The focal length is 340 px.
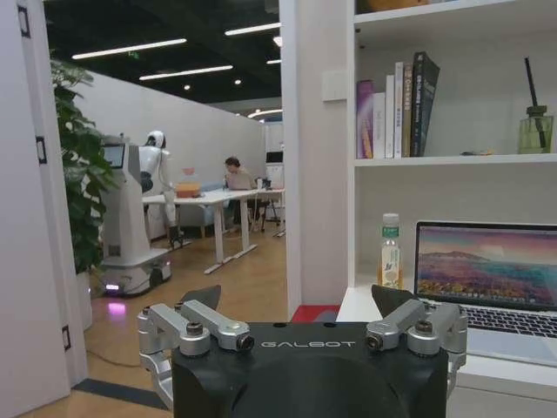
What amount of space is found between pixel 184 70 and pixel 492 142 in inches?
246.80

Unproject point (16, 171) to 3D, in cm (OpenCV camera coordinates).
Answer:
(-108.7, -17.5, 140.5)

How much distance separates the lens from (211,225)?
4964mm

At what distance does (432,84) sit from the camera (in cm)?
96.9

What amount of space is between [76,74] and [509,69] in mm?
2198

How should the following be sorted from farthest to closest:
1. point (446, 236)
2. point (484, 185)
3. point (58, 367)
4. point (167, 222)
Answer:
point (167, 222), point (58, 367), point (484, 185), point (446, 236)

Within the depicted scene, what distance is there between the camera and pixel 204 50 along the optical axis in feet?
20.080

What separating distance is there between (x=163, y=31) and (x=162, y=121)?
87.37 inches

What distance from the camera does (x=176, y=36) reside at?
5.862 m

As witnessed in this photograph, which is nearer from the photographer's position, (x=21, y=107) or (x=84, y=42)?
(x=21, y=107)

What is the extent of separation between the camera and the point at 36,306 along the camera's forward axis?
1490mm

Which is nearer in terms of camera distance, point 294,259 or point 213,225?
point 294,259

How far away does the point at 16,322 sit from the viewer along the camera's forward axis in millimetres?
1417

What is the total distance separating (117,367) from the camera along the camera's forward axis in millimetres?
1824

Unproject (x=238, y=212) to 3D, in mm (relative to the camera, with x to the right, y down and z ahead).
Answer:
(-652, -32, 5382)

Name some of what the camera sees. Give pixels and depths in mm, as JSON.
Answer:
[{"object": "laptop", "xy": [487, 279], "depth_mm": 740}]

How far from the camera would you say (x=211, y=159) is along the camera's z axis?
5714 mm

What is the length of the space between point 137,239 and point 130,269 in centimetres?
25.8
